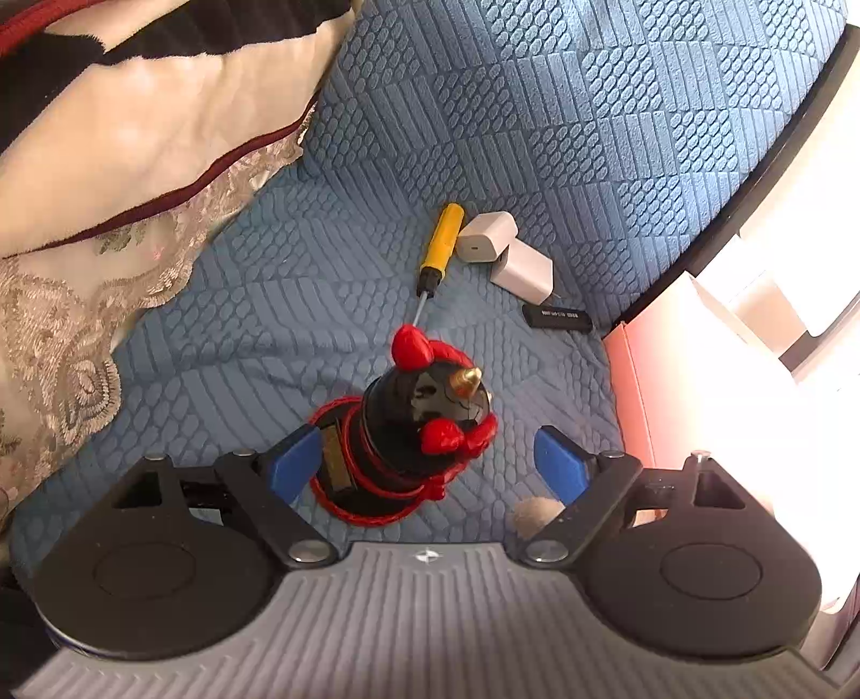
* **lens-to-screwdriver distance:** 32.6 centimeters.
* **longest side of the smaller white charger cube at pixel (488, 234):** 6.0 centimeters.
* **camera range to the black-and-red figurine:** 15.4 centimeters.
